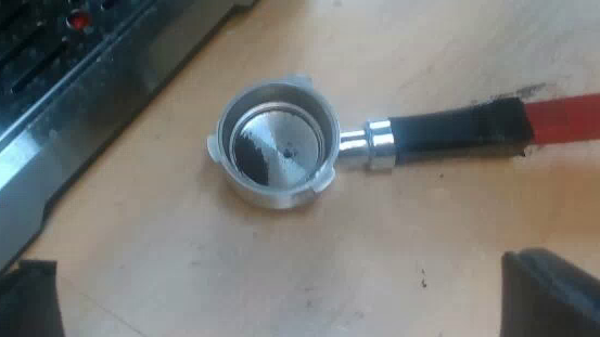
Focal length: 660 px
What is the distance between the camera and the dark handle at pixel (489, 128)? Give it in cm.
33.9cm

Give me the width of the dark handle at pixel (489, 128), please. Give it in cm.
2.4cm

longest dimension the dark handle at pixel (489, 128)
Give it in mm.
70mm

